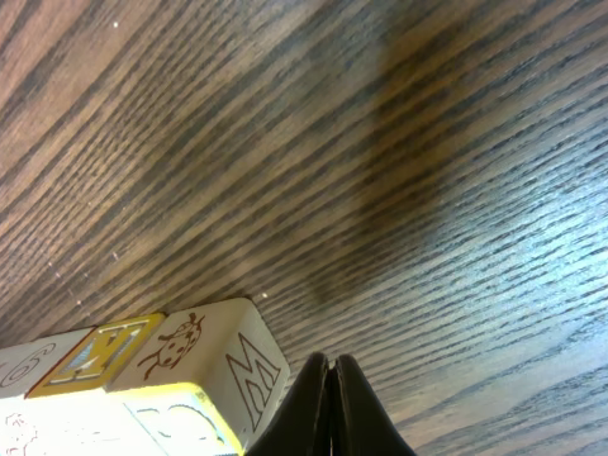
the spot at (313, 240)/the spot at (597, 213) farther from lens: The spot at (313, 240)
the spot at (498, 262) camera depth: 9.1 cm
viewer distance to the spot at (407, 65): 7.7 cm
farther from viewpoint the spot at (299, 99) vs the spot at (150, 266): The spot at (150, 266)
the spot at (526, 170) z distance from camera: 8.0 cm
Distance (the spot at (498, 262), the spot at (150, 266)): 9.3 cm
